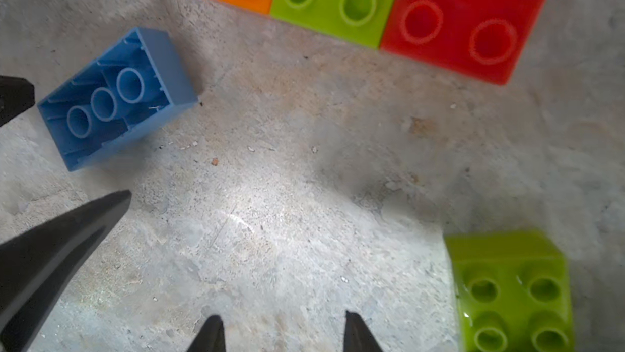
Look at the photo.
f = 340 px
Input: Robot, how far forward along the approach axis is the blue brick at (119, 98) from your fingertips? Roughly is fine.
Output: Around 7 centimetres forward.
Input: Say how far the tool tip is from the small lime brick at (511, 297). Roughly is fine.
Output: I'd put it at 8 centimetres.
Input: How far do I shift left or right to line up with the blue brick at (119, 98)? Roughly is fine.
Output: Roughly 7 centimetres to the left for the blue brick at (119, 98).
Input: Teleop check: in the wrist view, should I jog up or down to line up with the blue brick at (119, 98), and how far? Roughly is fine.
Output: 4 centimetres up in the wrist view.
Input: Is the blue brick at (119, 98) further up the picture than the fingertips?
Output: Yes.
